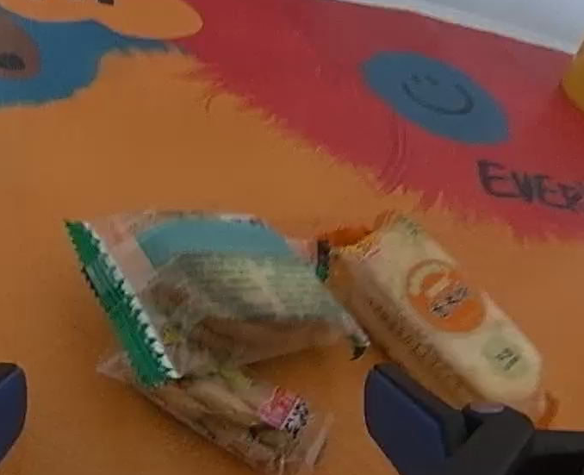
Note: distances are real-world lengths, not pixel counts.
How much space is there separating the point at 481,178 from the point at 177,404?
0.204m

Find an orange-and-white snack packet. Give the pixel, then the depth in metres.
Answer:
(443, 313), 0.203 metres

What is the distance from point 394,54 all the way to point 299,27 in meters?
0.061

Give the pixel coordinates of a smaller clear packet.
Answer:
(249, 421)

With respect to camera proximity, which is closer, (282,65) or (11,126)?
(11,126)

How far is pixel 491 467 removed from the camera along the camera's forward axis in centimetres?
8.4

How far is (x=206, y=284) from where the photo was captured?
0.541 ft

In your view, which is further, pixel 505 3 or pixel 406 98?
pixel 505 3

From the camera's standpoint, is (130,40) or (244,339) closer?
(244,339)

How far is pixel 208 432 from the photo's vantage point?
166 millimetres

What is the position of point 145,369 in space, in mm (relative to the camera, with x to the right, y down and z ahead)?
(-35, 32, 150)

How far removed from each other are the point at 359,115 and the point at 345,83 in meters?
0.030

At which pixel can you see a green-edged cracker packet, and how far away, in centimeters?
(219, 300), 16.3 centimeters

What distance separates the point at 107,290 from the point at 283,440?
0.200 ft

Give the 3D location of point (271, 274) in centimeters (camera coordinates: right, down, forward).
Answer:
(-0.6, 1.0, 18.1)

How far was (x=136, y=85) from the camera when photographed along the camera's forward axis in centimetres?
27.5

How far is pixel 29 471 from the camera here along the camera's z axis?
0.485 feet

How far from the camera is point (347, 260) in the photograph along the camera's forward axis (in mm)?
211

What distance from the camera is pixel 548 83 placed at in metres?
0.433

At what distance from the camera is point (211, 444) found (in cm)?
17.1
